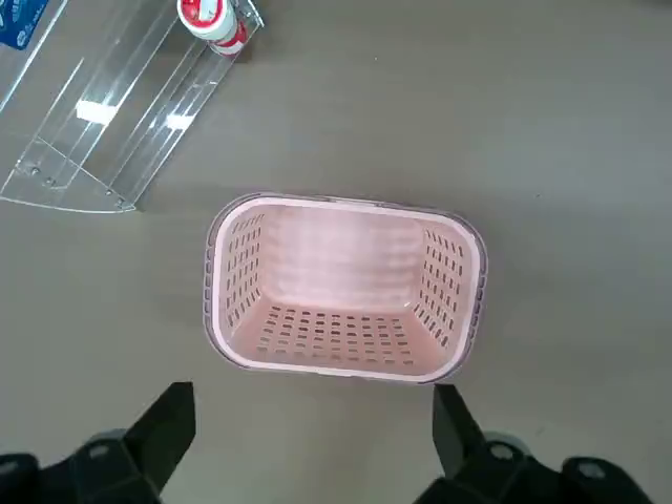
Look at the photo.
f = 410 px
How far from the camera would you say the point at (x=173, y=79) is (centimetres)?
About 54.6 cm
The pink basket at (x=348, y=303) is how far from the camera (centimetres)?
About 61.7 cm
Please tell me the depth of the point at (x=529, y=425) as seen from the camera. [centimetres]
About 67.6 cm
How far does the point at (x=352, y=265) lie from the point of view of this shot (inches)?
About 23.8 in
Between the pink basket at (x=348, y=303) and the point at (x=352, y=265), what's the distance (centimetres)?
About 6.0 cm
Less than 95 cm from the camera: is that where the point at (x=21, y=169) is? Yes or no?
Yes
